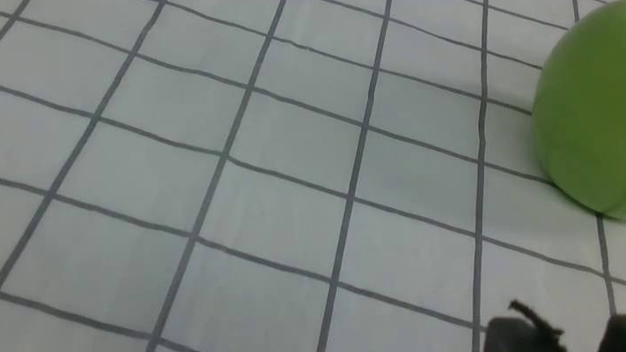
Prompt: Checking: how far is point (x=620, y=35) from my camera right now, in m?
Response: Around 0.284 m

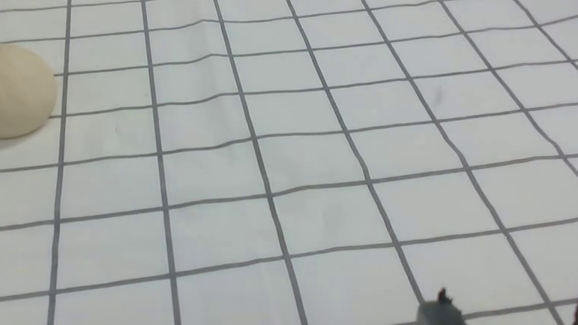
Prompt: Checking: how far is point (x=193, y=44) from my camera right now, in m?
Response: Around 0.411 m

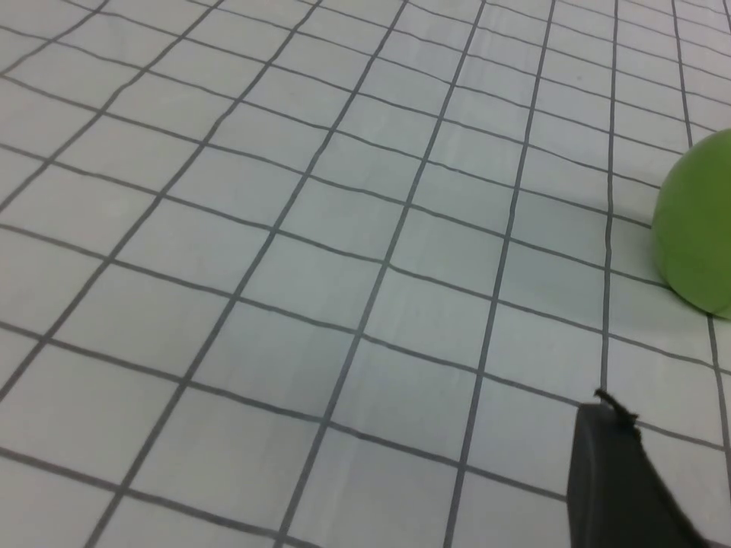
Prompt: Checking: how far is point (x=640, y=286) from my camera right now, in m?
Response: Around 0.303 m

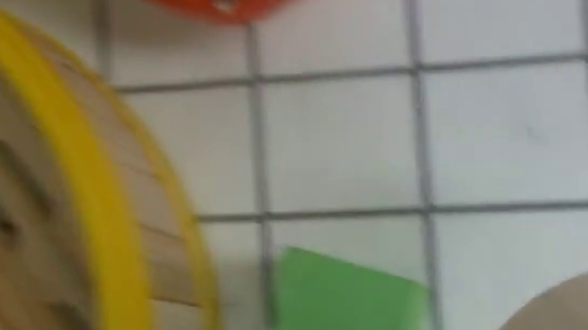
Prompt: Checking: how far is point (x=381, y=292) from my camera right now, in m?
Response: Around 0.240 m

